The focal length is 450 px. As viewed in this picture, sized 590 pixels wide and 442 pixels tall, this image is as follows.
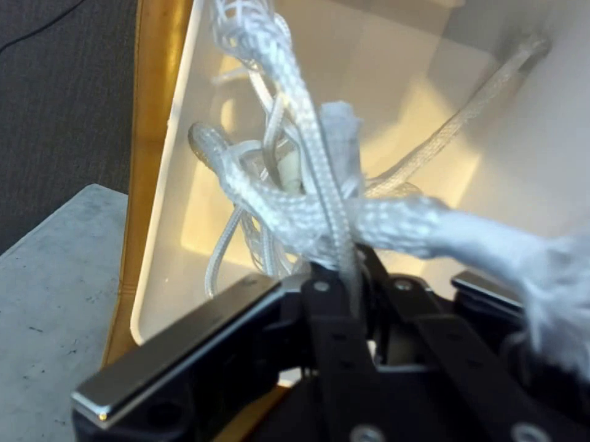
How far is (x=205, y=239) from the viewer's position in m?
0.473

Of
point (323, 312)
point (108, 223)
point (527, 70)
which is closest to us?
point (323, 312)

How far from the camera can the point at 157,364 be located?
92 millimetres

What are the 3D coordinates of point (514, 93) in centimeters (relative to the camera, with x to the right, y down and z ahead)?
(20.0, -11.7, 42.9)

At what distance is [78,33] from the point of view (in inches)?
41.63

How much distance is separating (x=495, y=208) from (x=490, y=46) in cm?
14.5

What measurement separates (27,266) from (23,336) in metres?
0.165

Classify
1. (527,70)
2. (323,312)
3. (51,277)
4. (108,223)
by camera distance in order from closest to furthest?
1. (323,312)
2. (527,70)
3. (51,277)
4. (108,223)

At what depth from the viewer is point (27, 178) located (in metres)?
1.167

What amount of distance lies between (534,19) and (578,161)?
0.147 meters

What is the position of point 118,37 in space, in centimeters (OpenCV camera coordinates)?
(-42.9, -44.8, 106.9)

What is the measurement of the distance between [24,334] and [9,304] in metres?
0.067

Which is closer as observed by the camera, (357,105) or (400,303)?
(400,303)

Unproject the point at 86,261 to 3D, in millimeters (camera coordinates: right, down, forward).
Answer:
(-370, 73, 776)

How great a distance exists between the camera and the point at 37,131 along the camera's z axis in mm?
1126

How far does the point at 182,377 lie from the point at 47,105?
4.023 ft

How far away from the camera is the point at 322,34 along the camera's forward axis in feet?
1.336

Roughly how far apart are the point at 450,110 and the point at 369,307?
34.3 centimetres

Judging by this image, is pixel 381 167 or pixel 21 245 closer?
pixel 381 167

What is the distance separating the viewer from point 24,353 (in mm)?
557

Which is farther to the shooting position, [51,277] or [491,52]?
[51,277]

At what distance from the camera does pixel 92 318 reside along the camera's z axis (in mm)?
651

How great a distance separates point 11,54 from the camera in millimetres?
1061
